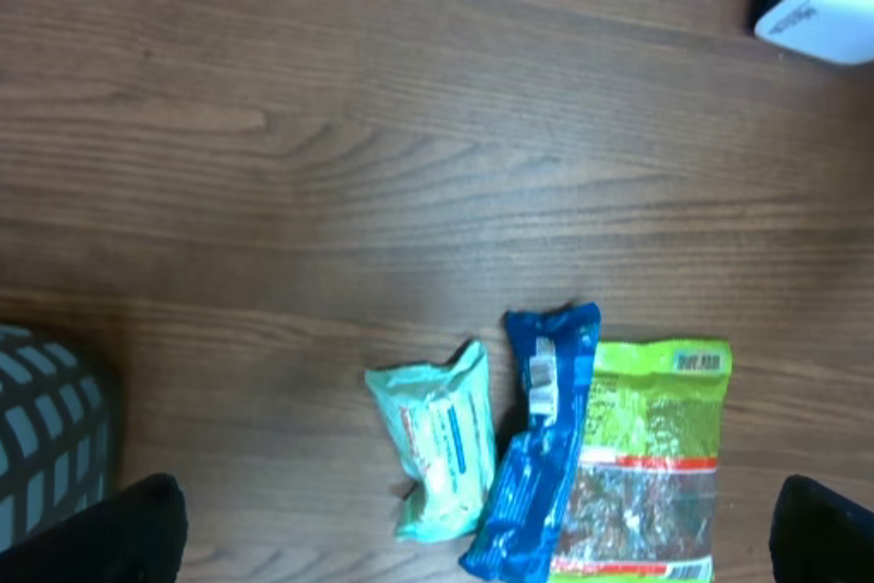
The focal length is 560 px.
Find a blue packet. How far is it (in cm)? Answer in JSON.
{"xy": [554, 340], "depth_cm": 34.9}
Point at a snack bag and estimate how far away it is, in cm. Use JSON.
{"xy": [431, 396], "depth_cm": 34.1}
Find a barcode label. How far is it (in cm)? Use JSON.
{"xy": [686, 571], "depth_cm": 38.8}
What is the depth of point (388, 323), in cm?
36.5
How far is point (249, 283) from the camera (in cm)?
35.0
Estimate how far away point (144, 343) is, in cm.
34.6
